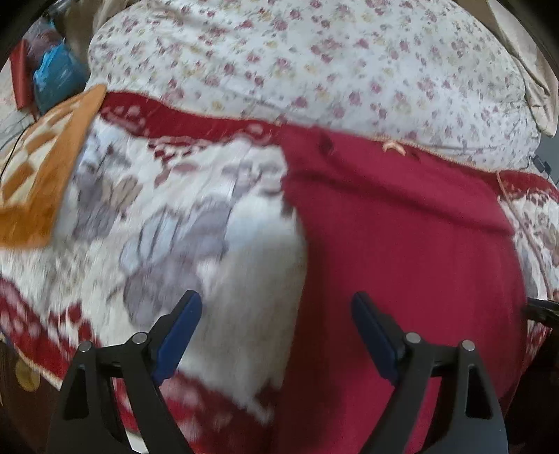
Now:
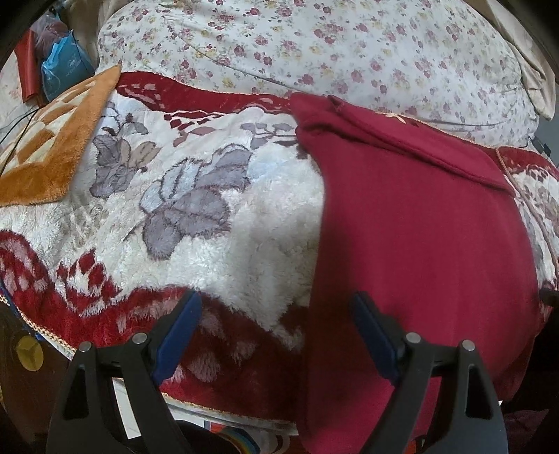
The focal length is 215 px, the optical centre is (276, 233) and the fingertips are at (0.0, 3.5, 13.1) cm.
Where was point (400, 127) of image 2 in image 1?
[396, 165]
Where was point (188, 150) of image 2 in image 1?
[168, 195]
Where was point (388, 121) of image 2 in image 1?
[383, 157]
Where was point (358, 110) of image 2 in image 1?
[352, 146]
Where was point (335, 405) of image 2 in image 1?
out of view
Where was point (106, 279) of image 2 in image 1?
[94, 336]
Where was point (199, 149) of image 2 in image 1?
[179, 195]
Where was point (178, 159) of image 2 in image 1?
[157, 207]
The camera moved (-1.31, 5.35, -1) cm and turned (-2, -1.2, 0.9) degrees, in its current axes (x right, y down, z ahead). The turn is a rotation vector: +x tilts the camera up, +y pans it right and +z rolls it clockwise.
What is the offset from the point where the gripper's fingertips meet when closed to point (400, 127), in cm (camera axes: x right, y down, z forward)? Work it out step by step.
Same point in image 1: (396, 165)
Lens distortion: too large to triangulate
Depth by eye ≈ 23.3 cm
Right of the camera ≈ 17.1 cm
Down from the camera ≈ -14.7 cm
Offset = (right, down, depth) − fingertips = (17.1, -14.7, 23.3) − (0.0, 3.5, 13.1) = (17.1, -18.2, 10.2) cm
Is that point where the fingertips would close? no
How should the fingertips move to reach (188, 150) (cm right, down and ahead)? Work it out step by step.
Same point in image 1: (168, 195)
Lens distortion: too large to triangulate
Depth by eye ≈ 24.1 cm
Right of the camera ≈ -11.1 cm
Down from the camera ≈ -10.6 cm
Offset = (right, down, depth) − fingertips = (-11.1, -10.6, 24.1) − (0.0, 3.5, 13.1) = (-11.1, -14.1, 11.0) cm
Is that point where the fingertips would close? no
